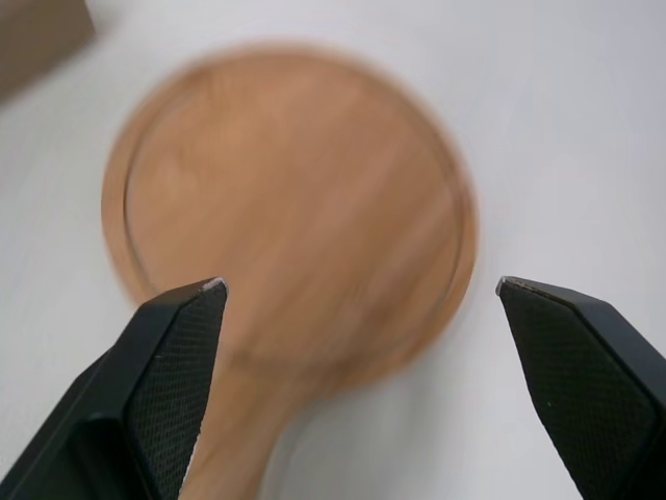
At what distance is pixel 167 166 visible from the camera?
0.663ft

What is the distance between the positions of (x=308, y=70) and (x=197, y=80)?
0.063m

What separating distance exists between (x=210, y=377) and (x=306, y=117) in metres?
0.173

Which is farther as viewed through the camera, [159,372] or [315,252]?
[315,252]

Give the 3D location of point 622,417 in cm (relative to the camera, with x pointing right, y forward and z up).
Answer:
(4.5, 6.2, -2.7)

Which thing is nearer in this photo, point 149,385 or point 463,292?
point 149,385

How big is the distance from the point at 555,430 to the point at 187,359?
2.89 inches

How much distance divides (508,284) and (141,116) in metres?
0.195

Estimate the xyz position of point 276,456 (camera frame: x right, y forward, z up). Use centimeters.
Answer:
(-2.5, 17.4, -9.1)

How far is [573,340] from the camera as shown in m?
0.073

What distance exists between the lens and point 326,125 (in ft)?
0.757

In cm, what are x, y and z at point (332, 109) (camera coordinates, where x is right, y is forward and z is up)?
(-0.1, 23.4, 7.9)

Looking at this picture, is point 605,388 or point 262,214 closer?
point 605,388

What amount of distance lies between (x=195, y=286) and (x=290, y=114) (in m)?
0.160

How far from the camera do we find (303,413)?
0.183 metres

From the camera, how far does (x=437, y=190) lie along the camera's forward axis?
231 mm

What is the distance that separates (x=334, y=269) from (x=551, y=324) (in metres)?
0.133

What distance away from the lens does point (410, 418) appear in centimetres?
19.3

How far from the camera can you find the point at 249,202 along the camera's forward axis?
20.8 cm

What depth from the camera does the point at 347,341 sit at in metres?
0.195

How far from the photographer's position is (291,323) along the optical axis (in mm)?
192
